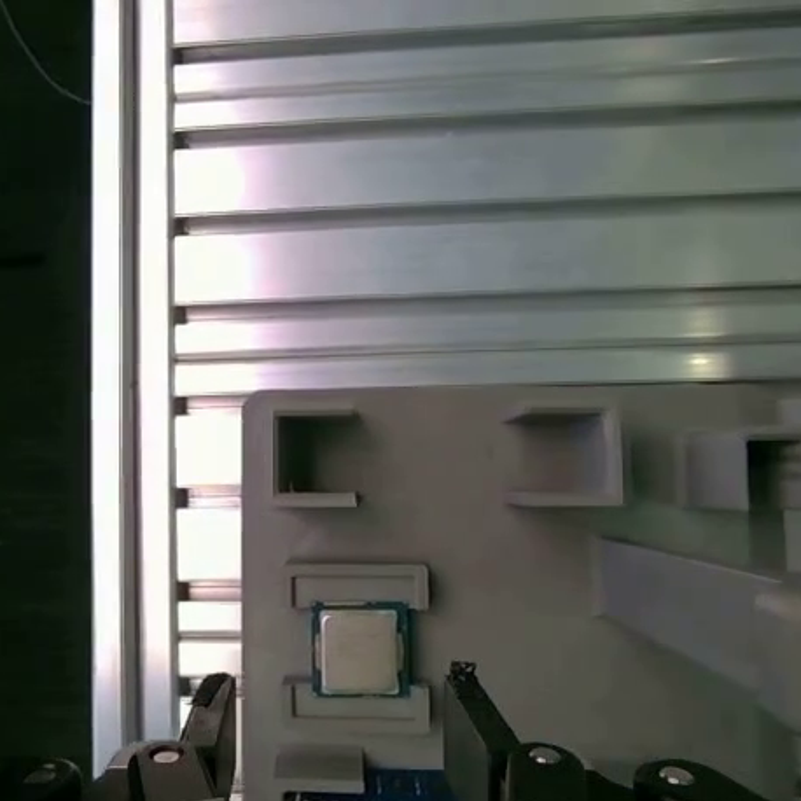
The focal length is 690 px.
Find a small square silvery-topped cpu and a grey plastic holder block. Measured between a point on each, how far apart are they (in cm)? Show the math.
Small square silvery-topped cpu: pixel (361, 639), depth ~ 26.9 cm
Grey plastic holder block: pixel (329, 581), depth ~ 27.6 cm
Offset across the image ~ 2.4 cm
Depth offset = 27.6 - 26.9 = 0.7 cm
Distance = sqrt(offset across the image**2 + depth offset**2) = sqrt(2.4**2 + 0.7**2) = 2.5 cm
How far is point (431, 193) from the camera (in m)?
0.299
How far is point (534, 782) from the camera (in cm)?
9.9
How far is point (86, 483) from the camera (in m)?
1.165
